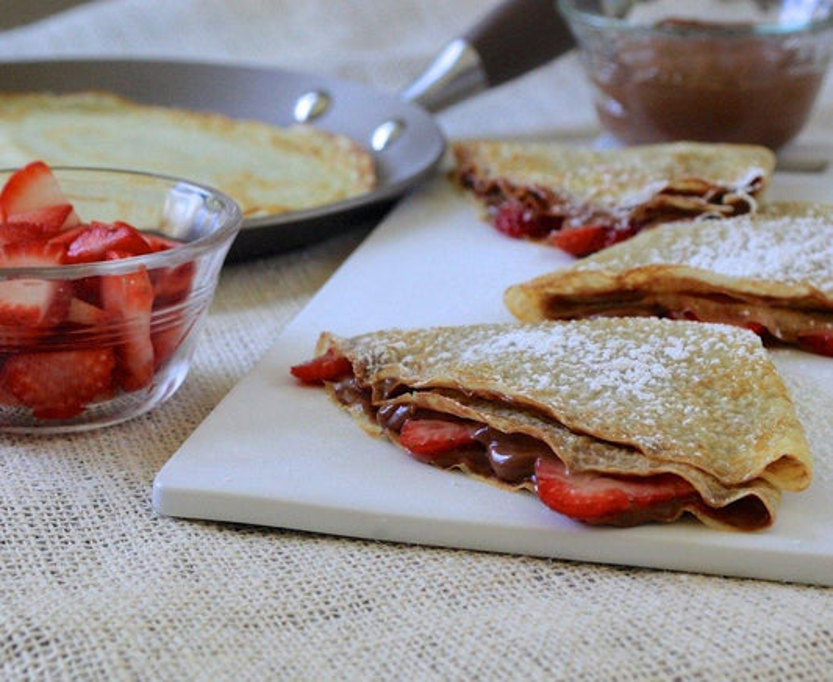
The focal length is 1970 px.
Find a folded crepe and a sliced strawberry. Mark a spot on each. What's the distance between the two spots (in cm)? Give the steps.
Folded crepe: at (583, 412), depth ≈ 50.4 cm
Sliced strawberry: at (610, 495), depth ≈ 48.5 cm
Offset across the image ≈ 2.0 cm
Depth offset = 50.4 - 48.5 = 1.9 cm
Straight-line distance = √(offset across the image² + depth offset²) = √(2.0² + 1.9²) = 2.8 cm
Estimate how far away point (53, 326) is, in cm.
52.5
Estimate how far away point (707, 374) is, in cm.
52.8
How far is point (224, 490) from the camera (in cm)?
50.4
